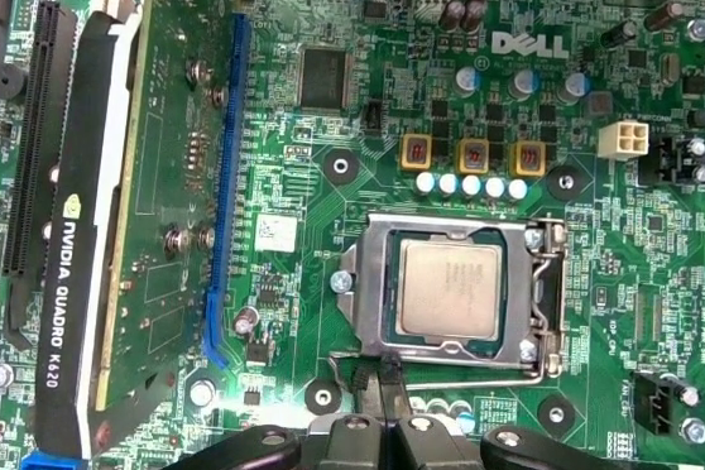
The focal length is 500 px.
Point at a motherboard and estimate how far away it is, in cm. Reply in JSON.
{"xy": [321, 162], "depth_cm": 16.8}
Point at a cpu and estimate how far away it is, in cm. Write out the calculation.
Pixel: (449, 289)
Opposite edges: (399, 286), (500, 293)
Span in pixels = √((500 − 399)² + (293 − 286)²) = 101 px
Real span ≈ 3.2 cm
Depth = focal length × real span ÷ span in pixels = 500 × 3.2 ÷ 101 = 15.8 cm
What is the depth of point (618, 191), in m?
0.166
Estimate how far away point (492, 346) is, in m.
0.158
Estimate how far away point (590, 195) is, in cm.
16.6
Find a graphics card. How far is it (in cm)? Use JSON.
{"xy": [81, 252], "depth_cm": 9.5}
